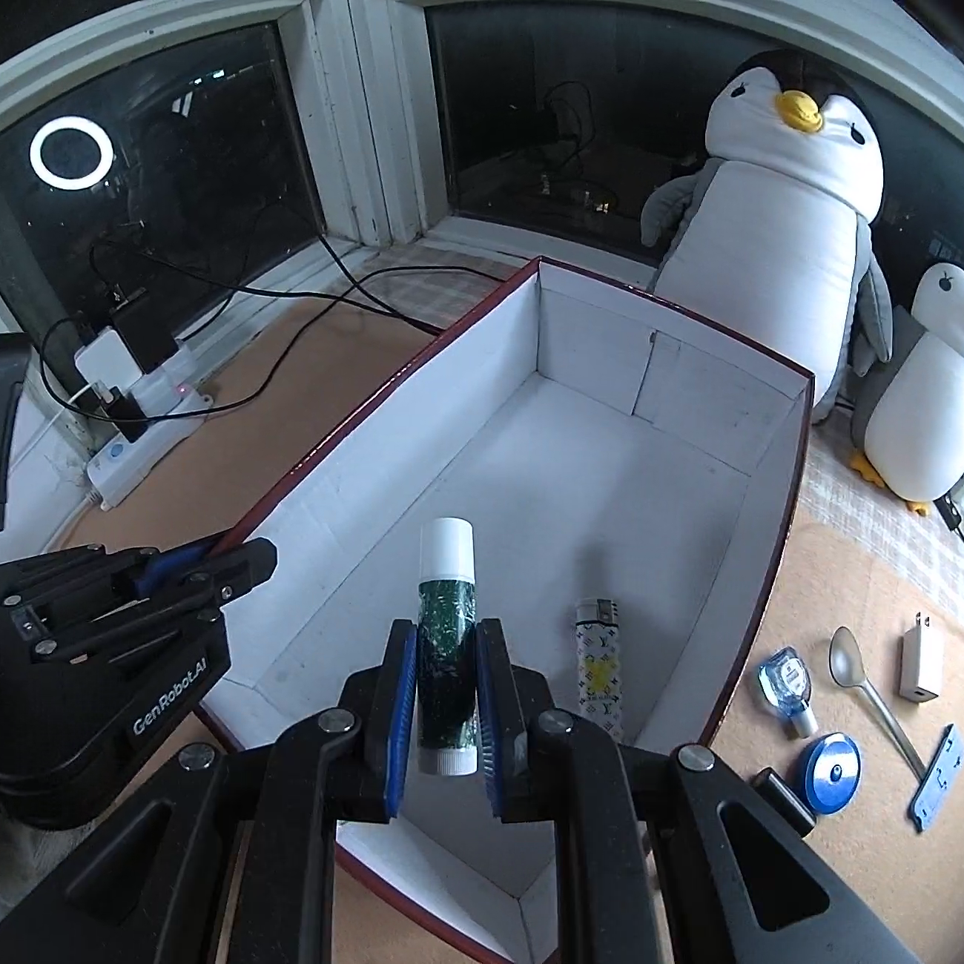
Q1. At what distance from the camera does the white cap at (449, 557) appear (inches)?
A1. approx. 5 in

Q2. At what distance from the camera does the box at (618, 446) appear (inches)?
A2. approx. 12 in

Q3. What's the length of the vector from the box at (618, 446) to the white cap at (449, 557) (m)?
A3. approx. 0.22 m

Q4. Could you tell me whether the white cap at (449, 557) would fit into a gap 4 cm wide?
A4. yes

